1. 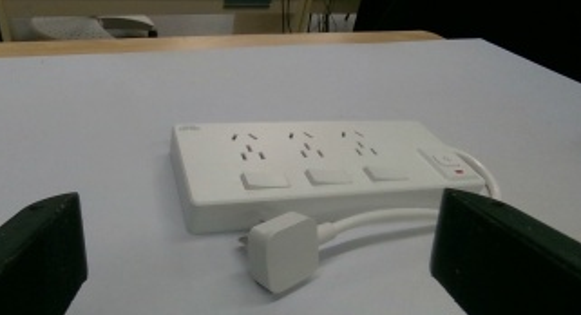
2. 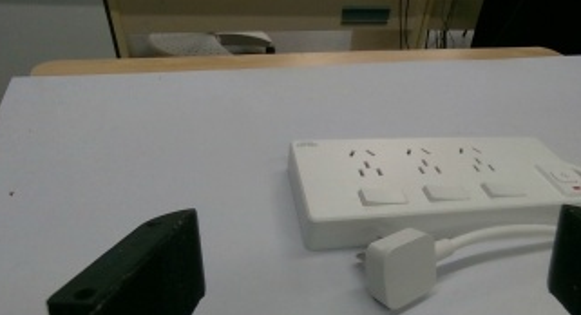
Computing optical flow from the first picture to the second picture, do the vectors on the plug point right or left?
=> right
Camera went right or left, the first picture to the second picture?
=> left
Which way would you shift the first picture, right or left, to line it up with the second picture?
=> right
